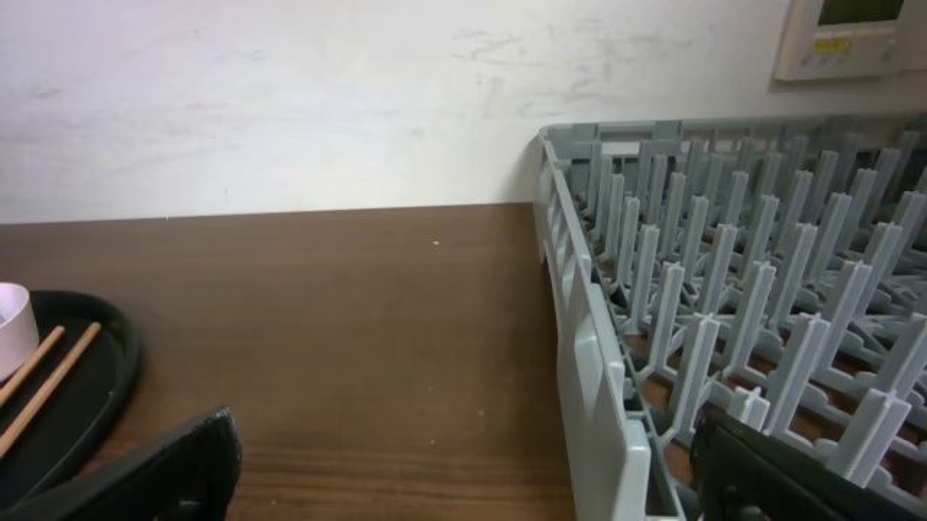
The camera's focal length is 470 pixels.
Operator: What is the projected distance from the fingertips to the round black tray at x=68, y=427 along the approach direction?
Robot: 0.167 m.
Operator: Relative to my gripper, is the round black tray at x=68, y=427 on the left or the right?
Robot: Left.
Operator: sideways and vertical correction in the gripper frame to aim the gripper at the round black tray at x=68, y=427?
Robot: Left 0.267 m, down 0.165 m.
